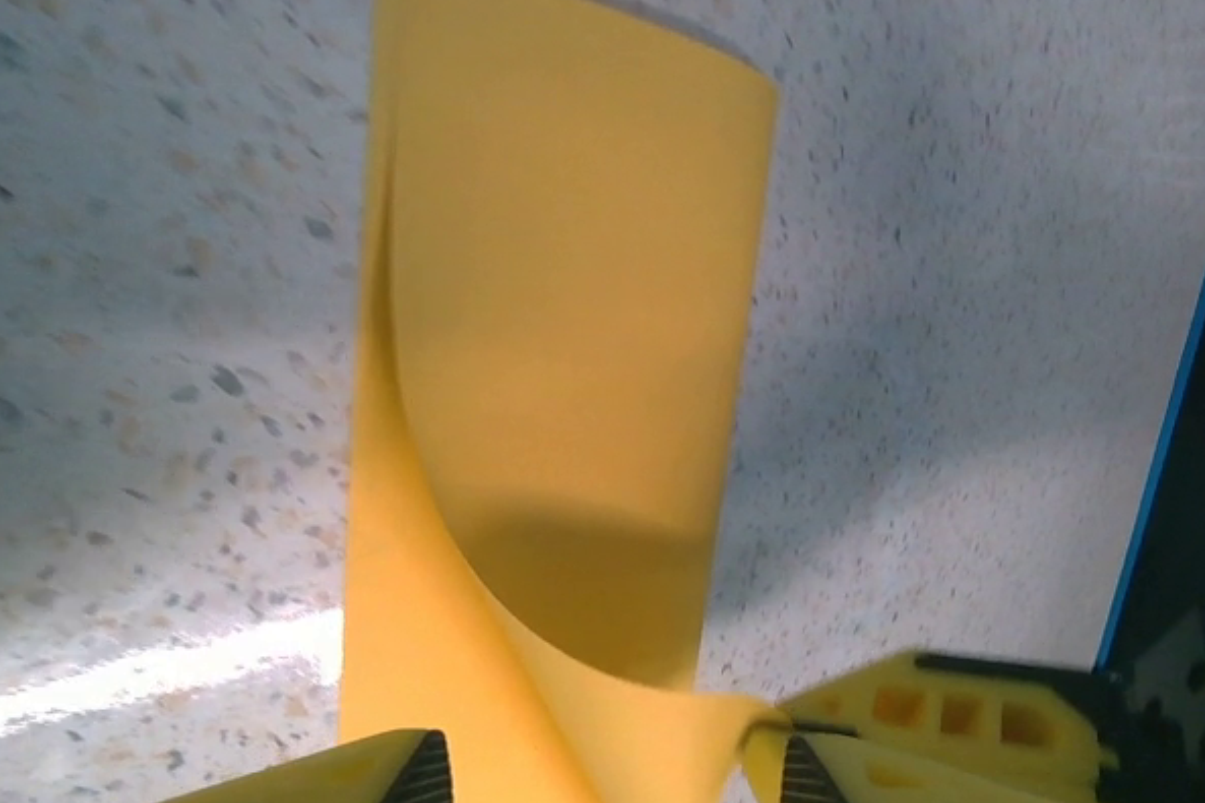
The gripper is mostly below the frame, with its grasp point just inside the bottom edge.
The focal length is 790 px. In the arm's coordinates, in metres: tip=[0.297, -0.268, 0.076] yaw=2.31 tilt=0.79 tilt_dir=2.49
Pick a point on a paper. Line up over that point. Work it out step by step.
Paper: at (567, 155)
Where the gripper would land: (352, 584)
Offset right in the picture ≈ 0.048 m
Offset up in the picture ≈ 0.071 m
Picture right, in the arm's axes = (cos(yaw), sin(yaw)) = (cos(2.31), sin(2.31)) = (-0.674, 0.739)
Picture up, in the arm's axes = (-sin(yaw), cos(yaw)) = (-0.739, -0.674)
Move = offset right × picture right + offset up × picture up = 0.048 × (-0.674, 0.739) + 0.071 × (-0.739, -0.674) = (-0.085, -0.012) m
Goal = tip + move = (0.297, -0.268) + (-0.085, -0.012) = (0.212, -0.280) m
Length of the move = √((-0.085)² + (-0.012)²) = 0.086 m
Lined up to begin with (within 0.02 m)? 0.086 ≥ 0.02, so no
